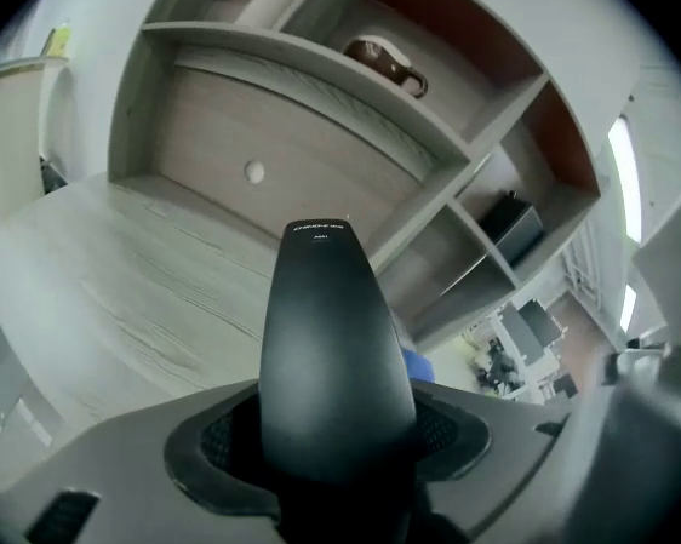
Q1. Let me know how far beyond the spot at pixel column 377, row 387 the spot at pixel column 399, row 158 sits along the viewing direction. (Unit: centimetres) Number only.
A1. 23

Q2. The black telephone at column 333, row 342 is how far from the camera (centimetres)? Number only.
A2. 8

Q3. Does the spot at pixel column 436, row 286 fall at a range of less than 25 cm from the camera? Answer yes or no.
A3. No.

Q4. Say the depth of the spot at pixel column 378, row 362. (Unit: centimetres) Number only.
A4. 8

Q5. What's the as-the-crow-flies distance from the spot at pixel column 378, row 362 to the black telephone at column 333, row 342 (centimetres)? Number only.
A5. 2

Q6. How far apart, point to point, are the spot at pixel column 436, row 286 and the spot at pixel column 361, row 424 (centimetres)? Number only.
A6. 47

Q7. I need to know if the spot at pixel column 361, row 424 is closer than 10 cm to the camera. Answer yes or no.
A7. Yes.

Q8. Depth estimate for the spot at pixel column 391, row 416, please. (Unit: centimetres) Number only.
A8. 6

